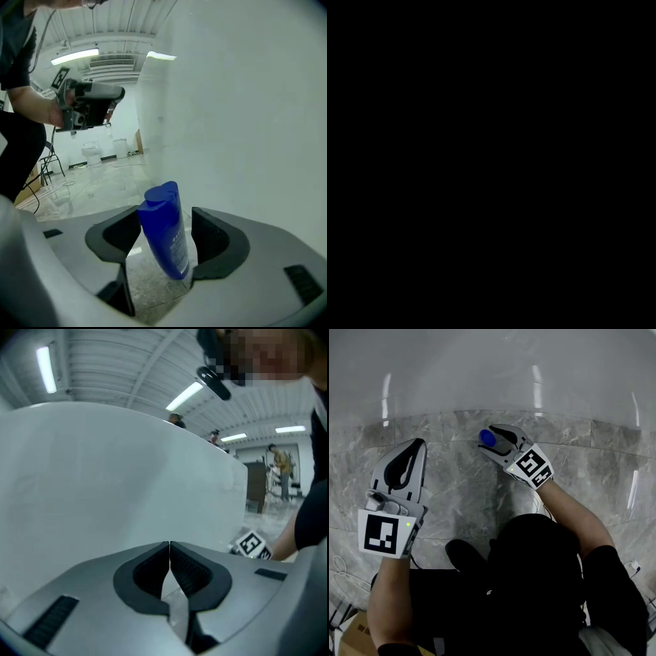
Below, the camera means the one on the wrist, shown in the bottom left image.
Prompt: Tell me the distance between the bathtub wall @ (90, 476) and the surface at (117, 430). [inches] Roughly is fine. Answer in a sentence.
Response: The direct distance between the bathtub wall @ (90, 476) and the surface at (117, 430) works out to 4in.

Prompt: If I'm looking through this camera, how far away is the surface at (119, 432)? [inches] Roughly is fine. Tell me briefly.
Response: The camera depth at the surface at (119, 432) is 7in.

Prompt: Depth estimate for the bathtub wall @ (90, 476), please. [inches] Roughly is fine. Tell me briefly.
Response: The depth of the bathtub wall @ (90, 476) is 6in.

Prompt: Camera-to-surface at (155, 415) range? [inches] Roughly is fine. Answer in a sentence.
Response: The estimated depth of the surface at (155, 415) from the camera is 117in.

